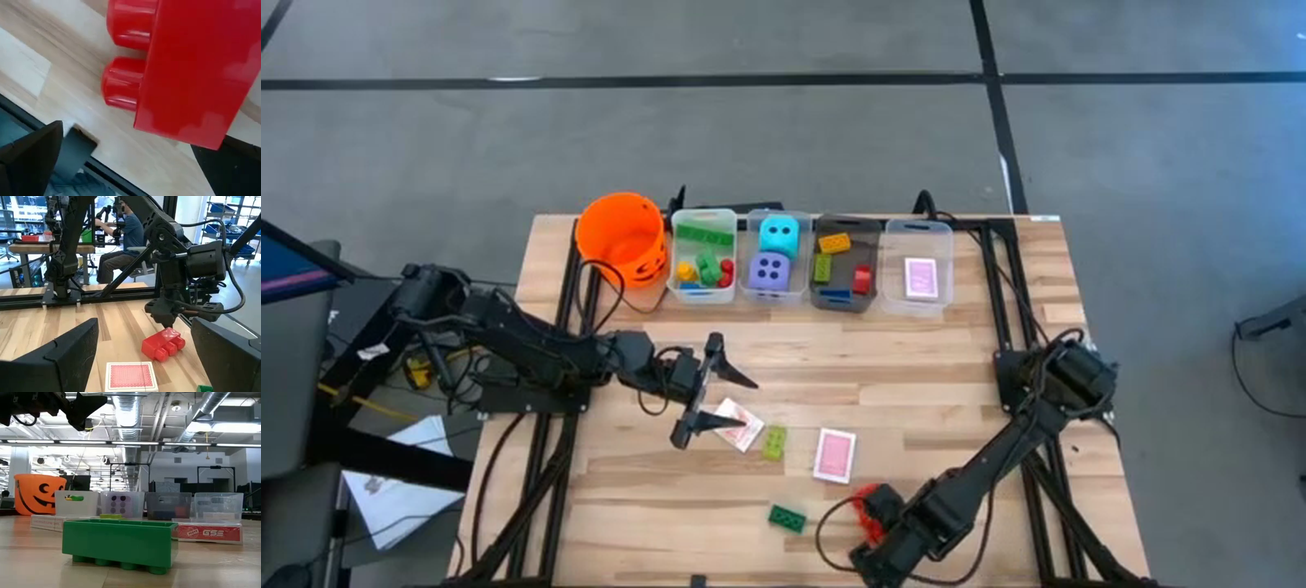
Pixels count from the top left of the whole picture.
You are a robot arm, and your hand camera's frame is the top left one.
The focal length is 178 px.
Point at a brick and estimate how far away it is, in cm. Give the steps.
Pixel: (191, 65)
Opposite edges: (102, 75), (257, 75)
Apparent size = 257 − 102 = 155 px
Actual size ≈ 5.9 cm
Depth = focal length × actual size ÷ apparent size = 178 × 5.9 ÷ 155 = 6.8 cm
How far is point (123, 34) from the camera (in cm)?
7.0
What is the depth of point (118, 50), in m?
0.100
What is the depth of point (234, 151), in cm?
7.2
